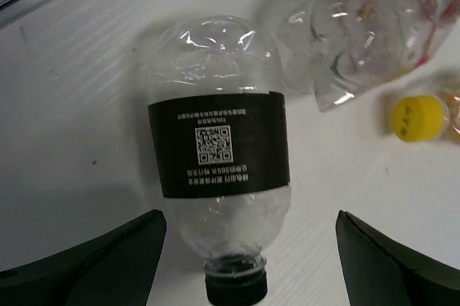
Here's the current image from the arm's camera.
For someone opposite the camera, to bring the red-label bottle at pixel (370,29) closer to the black-label bottle at pixel (220,145), should I say move it to your left or right?
[A] left
[B] right
Answer:
B
Sweeping across the image from its right edge, which of the red-label bottle at pixel (370,29) or the black-label bottle at pixel (220,145) would the gripper draw level with first?
[A] the black-label bottle
[B] the red-label bottle
Answer:
B
In pixel coordinates where y counts downward from the top row, which of the black-label bottle at pixel (220,145) or the red-label bottle at pixel (370,29) has the larger y value?
[A] the black-label bottle
[B] the red-label bottle
Answer:
A
